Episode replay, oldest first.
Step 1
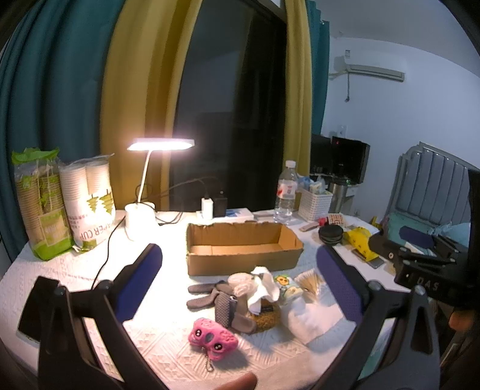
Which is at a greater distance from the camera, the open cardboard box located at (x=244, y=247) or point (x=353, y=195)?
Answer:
point (x=353, y=195)
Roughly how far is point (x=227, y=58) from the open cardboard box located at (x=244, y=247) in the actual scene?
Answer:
105.7 centimetres
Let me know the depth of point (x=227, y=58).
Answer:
89.7 centimetres
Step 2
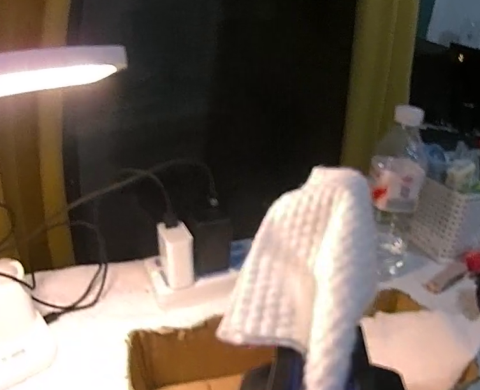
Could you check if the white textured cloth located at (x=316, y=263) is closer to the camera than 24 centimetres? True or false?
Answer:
true
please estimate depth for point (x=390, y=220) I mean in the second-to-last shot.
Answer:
145.0 centimetres
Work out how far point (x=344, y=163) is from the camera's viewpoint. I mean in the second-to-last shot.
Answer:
180.1 centimetres
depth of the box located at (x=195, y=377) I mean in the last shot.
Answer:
31.2 centimetres
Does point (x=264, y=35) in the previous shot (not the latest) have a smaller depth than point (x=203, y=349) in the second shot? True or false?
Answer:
false
